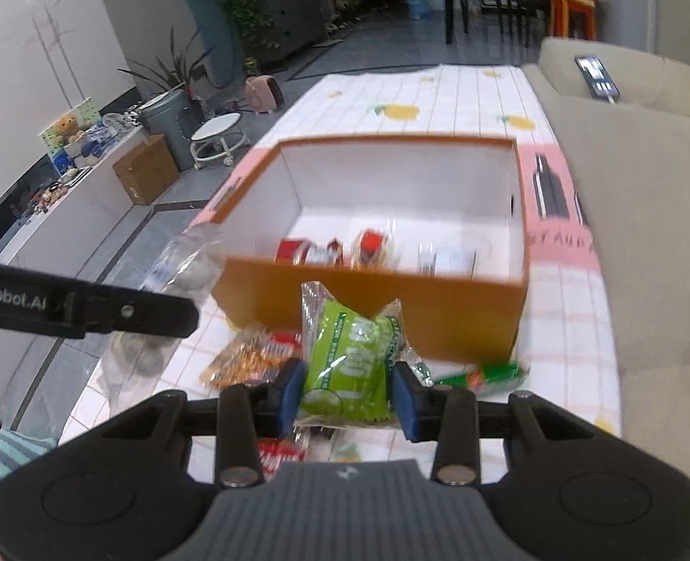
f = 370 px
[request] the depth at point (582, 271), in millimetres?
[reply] Depth: 353 millimetres.
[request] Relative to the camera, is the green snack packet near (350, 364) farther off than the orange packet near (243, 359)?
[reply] nope
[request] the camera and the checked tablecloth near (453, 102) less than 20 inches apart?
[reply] nope
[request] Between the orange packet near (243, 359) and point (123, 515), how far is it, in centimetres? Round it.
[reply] It's about 31 centimetres.
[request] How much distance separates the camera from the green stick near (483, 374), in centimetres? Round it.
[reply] 29 centimetres or so.
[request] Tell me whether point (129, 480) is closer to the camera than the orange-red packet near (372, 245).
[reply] yep
